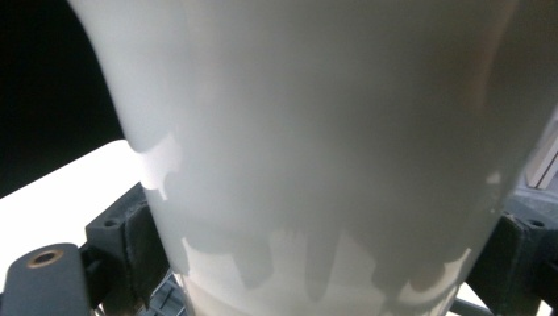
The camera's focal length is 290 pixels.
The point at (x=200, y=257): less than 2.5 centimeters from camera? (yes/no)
no

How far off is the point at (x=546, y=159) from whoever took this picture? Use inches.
About 47 inches from the camera.

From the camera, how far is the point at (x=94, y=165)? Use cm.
43 centimeters from the camera.

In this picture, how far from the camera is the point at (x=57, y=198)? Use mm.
The depth is 374 millimeters.

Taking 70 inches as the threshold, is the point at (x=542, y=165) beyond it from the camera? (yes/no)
no

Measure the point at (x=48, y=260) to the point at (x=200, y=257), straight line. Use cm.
Estimated: 3 centimeters.

